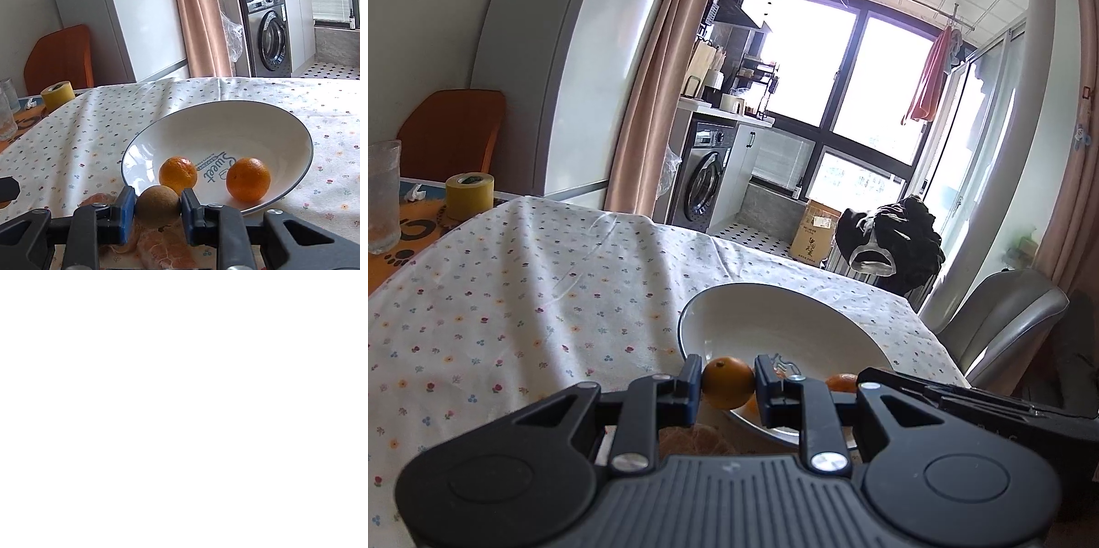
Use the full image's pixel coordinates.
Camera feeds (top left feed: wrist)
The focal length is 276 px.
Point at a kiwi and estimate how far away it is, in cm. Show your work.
Position in the image: (158, 205)
Edges: (157, 185), (157, 227)
Size in pixels = 227 - 185 = 42 px
Real size ≈ 2.0 cm
Distance from the camera = focal length × real size / size in pixels = 276 × 2.0 / 42 = 13.1 cm
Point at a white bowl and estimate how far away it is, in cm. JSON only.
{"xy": [292, 125], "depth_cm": 29.1}
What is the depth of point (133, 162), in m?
0.306
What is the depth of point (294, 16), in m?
1.971
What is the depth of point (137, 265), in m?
0.219
